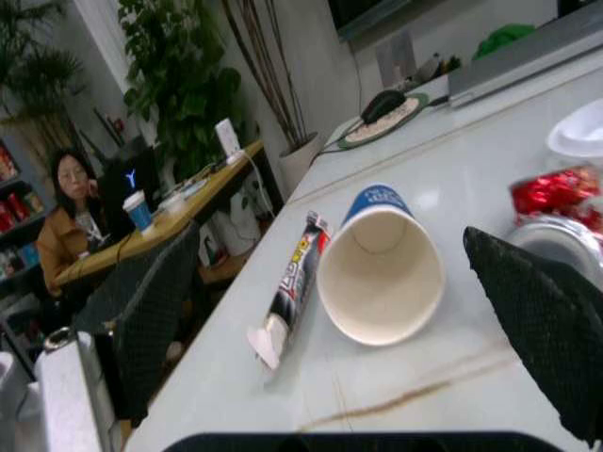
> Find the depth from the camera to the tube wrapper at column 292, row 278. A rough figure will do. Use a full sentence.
Relative to the camera, the tube wrapper at column 292, row 278 sits at a depth of 1 foot.
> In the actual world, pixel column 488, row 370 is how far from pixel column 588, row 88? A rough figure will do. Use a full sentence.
A straight line from pixel column 488, row 370 to pixel column 588, row 88 would be 1 foot long.
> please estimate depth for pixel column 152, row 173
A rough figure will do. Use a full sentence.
The estimated depth of pixel column 152, row 173 from the camera is 5 feet.
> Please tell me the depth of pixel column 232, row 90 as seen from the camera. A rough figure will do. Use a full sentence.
The photo places pixel column 232, row 90 at a depth of 8 feet.
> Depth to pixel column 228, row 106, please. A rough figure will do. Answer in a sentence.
The camera's distance to pixel column 228, row 106 comes out to 8 feet.
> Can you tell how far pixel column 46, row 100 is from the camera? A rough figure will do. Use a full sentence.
In this image, the depth of pixel column 46, row 100 is roughly 10 feet.
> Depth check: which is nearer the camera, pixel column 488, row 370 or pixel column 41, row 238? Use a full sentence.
Of pixel column 488, row 370 and pixel column 41, row 238, the one in front from the camera's view is pixel column 488, row 370.
